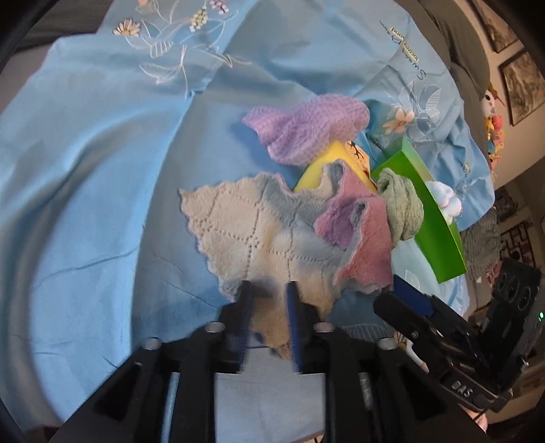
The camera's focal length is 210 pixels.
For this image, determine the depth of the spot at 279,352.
11.7 cm
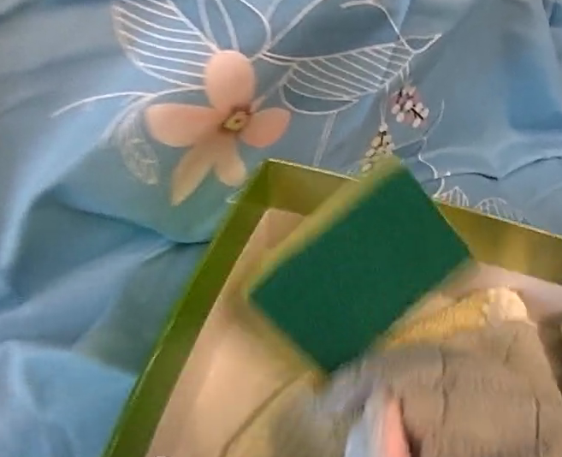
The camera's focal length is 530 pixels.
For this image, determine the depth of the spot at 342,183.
27.0 cm
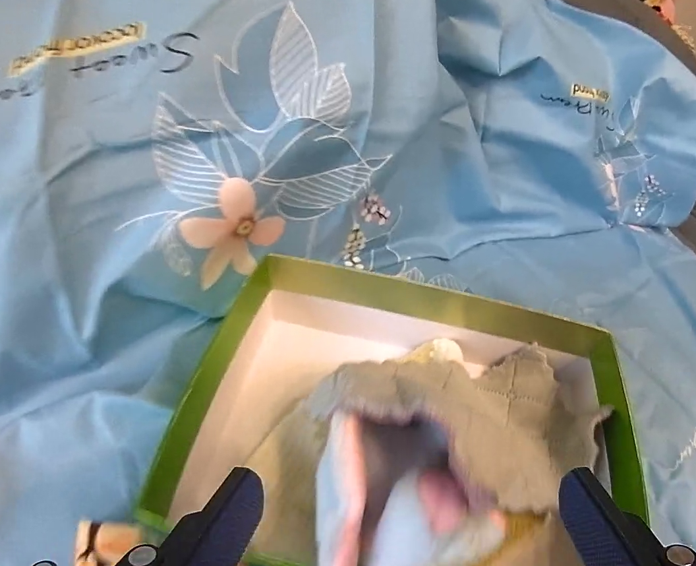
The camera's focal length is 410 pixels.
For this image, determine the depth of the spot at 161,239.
25.6 cm
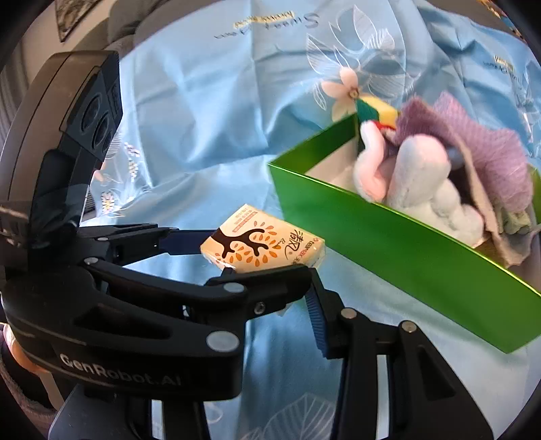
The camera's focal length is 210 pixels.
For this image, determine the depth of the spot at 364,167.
10.5 cm
